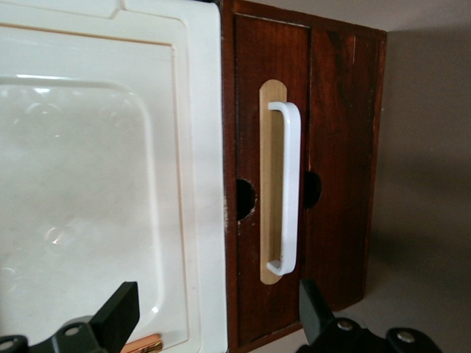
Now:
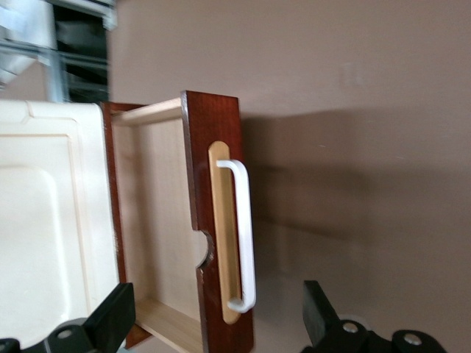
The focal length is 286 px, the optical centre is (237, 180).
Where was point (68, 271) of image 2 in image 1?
[163, 245]
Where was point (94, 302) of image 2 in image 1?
[193, 291]
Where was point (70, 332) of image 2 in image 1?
on the gripper
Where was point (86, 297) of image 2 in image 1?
[184, 285]
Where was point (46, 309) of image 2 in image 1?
hidden
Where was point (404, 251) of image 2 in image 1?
out of view
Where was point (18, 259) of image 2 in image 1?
[103, 219]
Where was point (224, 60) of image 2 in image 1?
out of view
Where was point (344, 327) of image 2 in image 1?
on the gripper
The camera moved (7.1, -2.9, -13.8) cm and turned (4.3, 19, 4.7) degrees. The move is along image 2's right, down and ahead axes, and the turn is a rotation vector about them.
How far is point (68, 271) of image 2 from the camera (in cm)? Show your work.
Match in image 1: (163, 245)
Lens distortion: small
With the camera's turn undone = (163, 245) rotated by (-4.3, -19, -4.7) degrees = (53, 292)
Disparity in y = 292 - 271 = 21 px
Pixels from centre = 292 - 180 = 112 px
Depth = (focal length * move down - pixels from centre * move ahead) / disparity = (286 * (-2.9) - 112 * (-13.8)) / 21 = (-829.4 - (-1545.6)) / 21 = 716.2 / 21 = 34.1 cm
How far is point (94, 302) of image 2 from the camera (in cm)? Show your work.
Match in image 1: (193, 291)
Lens distortion: small
With the camera's turn undone = (193, 291) rotated by (-4.3, -19, -4.7) degrees = (95, 339)
Disparity in y = 339 - 302 = 37 px
Pixels from centre = 339 - 180 = 159 px
Depth = (focal length * move down - pixels from centre * move ahead) / disparity = (286 * (-2.9) - 159 * (-13.8)) / 37 = (-829.4 - (-2194.2)) / 37 = 1364.8 / 37 = 36.9 cm
